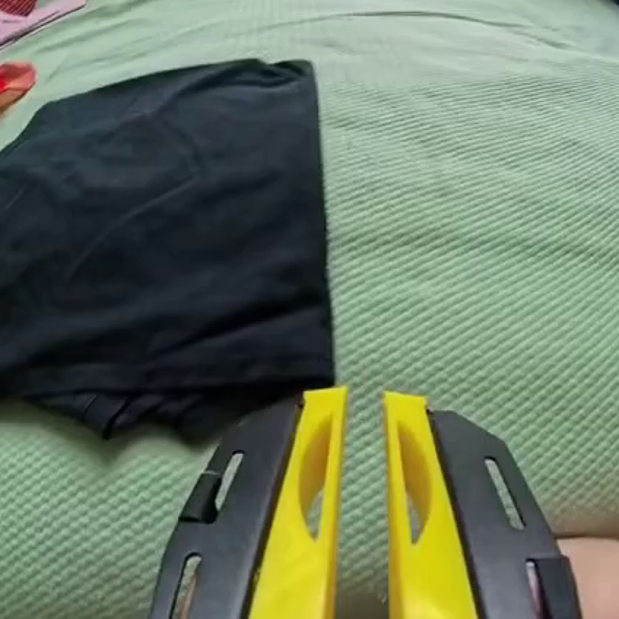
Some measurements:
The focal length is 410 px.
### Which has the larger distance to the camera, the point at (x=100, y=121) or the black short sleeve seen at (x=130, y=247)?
The point at (x=100, y=121).

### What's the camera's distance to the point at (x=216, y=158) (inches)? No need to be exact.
Around 15 in.

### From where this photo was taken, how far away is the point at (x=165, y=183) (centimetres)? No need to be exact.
Around 35 cm.

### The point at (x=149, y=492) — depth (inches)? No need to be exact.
Around 9 in.

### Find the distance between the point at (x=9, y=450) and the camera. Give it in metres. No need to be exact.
Around 0.25 m.

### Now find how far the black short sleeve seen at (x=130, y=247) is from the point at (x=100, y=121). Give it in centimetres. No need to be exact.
Around 22 cm.

